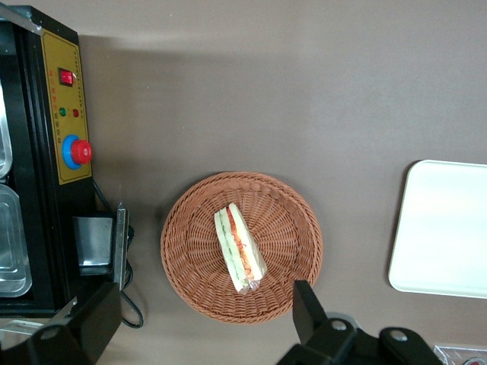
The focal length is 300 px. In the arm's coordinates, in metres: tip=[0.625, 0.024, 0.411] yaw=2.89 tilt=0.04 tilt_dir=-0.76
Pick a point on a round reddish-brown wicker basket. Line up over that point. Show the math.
Round reddish-brown wicker basket: at (281, 220)
Spot straight below the gripper: (245, 185)
Error right in the image: about 0.068 m
Error up in the image: about -0.070 m
Image right, in the arm's axes = (cos(yaw), sin(yaw)) = (cos(2.89), sin(2.89)) = (-0.969, 0.249)
Image up, in the arm's axes = (-sin(yaw), cos(yaw)) = (-0.249, -0.969)
Move = error right * image right + error up * image up = 0.068 * (-0.969, 0.249) + (-0.070) * (-0.249, -0.969) = (-0.048, 0.085) m
Target = tip + move = (0.625, 0.024) + (-0.048, 0.085) = (0.577, 0.109) m
Length of the move = sqrt((-0.048)^2 + 0.085^2) = 0.098 m
Lined up before the move (within 0.02 m)? 0.098 >= 0.02, so no
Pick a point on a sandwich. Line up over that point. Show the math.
Sandwich: at (247, 268)
Spot straight below the gripper: (245, 185)
Error right in the image: about 0.004 m
Error up in the image: about -0.122 m
Image right, in the arm's axes = (cos(yaw), sin(yaw)) = (cos(2.89), sin(2.89)) = (-0.969, 0.249)
Image up, in the arm's axes = (-sin(yaw), cos(yaw)) = (-0.249, -0.969)
Move = error right * image right + error up * image up = 0.004 * (-0.969, 0.249) + (-0.122) * (-0.249, -0.969) = (0.027, 0.119) m
Target = tip + move = (0.625, 0.024) + (0.027, 0.119) = (0.652, 0.143) m
Length of the move = sqrt(0.027^2 + 0.119^2) = 0.122 m
Lined up before the move (within 0.02 m)? 0.122 >= 0.02, so no
